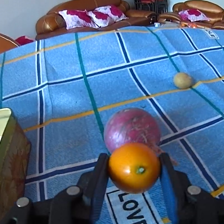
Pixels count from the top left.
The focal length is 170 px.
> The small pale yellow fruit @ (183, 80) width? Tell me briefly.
About 1.2 inches.
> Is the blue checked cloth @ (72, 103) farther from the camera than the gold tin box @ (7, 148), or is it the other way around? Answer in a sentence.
It would be the blue checked cloth.
